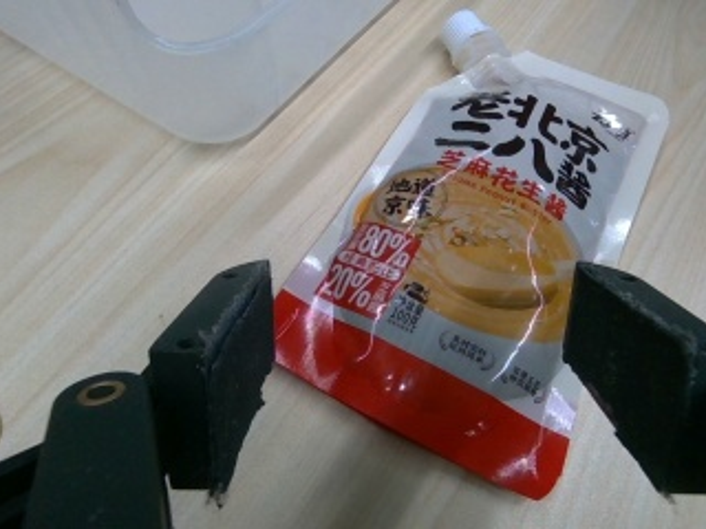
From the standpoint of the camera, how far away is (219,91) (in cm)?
14.9

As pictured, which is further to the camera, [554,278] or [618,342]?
[554,278]

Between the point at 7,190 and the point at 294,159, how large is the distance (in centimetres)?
9.8

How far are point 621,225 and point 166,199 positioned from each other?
0.523ft

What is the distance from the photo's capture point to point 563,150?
0.542 ft

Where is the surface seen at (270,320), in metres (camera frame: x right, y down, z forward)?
(-0.016, 0.011, 0.093)

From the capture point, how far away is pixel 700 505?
124 millimetres

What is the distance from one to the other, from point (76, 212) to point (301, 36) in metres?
0.097

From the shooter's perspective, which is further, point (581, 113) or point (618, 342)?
point (581, 113)

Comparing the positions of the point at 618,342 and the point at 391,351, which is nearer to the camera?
the point at 618,342

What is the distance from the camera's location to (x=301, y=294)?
0.149 meters

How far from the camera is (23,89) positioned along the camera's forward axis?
19.0 cm

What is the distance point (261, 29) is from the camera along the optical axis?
141 millimetres

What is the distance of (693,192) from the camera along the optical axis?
180 mm

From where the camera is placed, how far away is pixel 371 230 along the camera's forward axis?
0.507 ft

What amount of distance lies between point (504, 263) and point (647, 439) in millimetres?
79

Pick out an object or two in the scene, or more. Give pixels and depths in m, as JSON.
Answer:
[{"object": "spouted sauce pouch", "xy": [486, 241], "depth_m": 0.149}]

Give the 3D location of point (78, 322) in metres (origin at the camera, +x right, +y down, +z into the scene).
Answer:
(-0.083, 0.018, 0.149)
